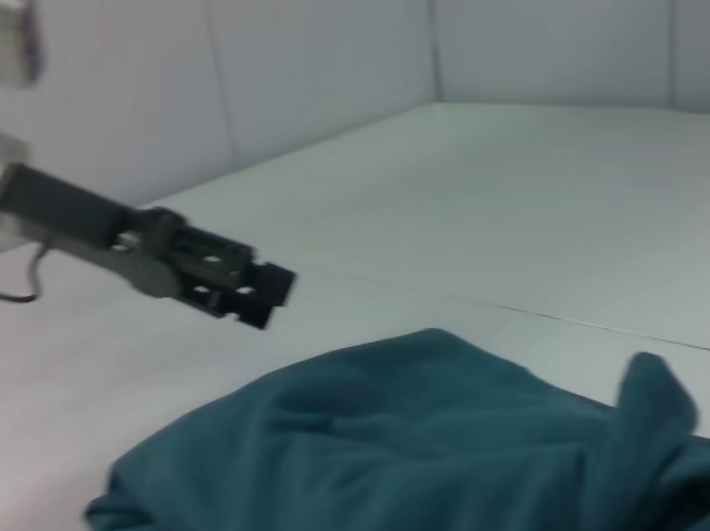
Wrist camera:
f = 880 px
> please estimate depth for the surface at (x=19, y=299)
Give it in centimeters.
76.6
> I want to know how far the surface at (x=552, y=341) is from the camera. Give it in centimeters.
56.5
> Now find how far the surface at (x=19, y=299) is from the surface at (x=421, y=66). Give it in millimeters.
774
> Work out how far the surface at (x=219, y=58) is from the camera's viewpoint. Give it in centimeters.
111.1
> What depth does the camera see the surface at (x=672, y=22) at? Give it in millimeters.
1069
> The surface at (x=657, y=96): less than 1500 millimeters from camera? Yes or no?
Yes.
